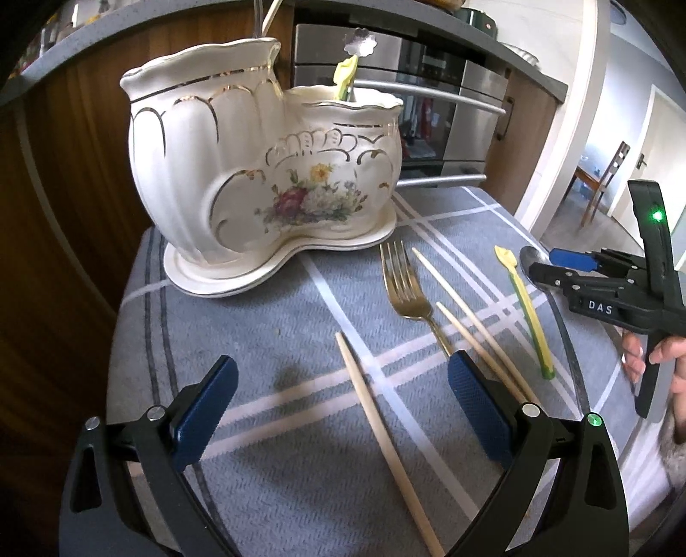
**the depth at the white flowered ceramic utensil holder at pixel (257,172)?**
11.1 centimeters

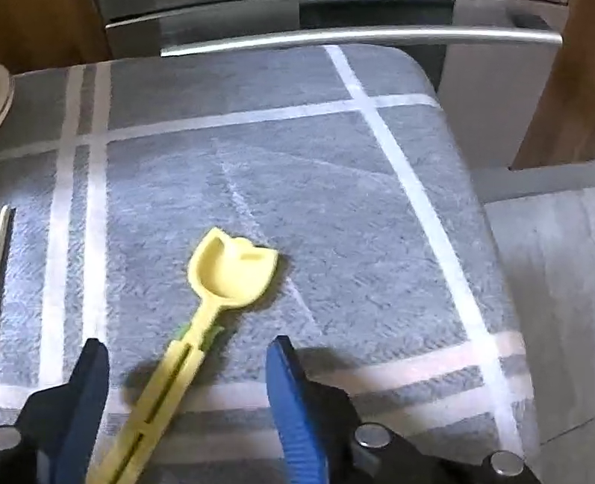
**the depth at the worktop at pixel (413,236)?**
15.8 centimeters

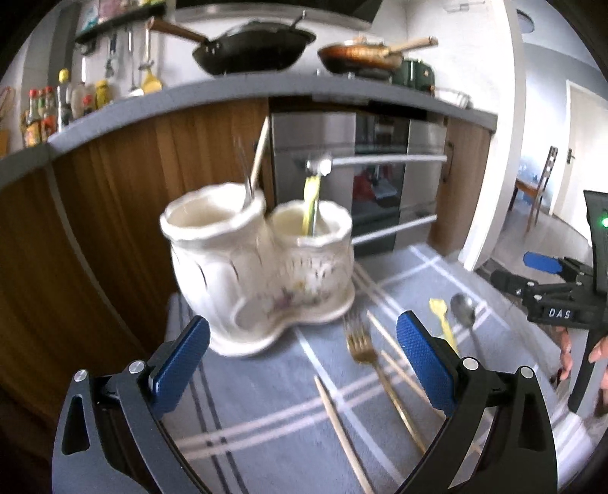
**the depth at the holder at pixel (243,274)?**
16.5 centimeters

